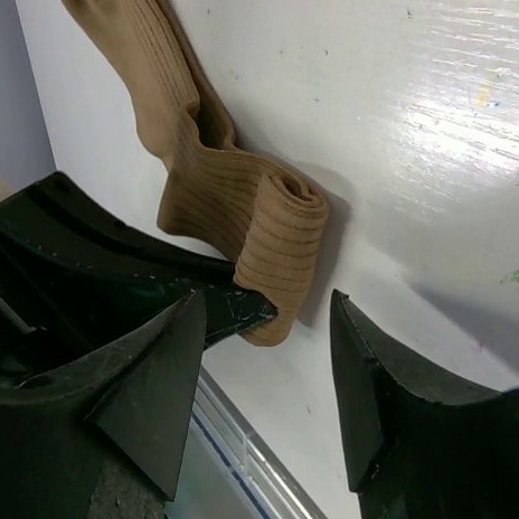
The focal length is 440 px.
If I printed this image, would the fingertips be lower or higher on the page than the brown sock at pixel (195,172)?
lower
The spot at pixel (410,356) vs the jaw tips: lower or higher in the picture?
lower
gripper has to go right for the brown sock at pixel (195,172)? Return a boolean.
false
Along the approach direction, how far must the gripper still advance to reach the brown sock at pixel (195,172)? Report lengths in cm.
8.7
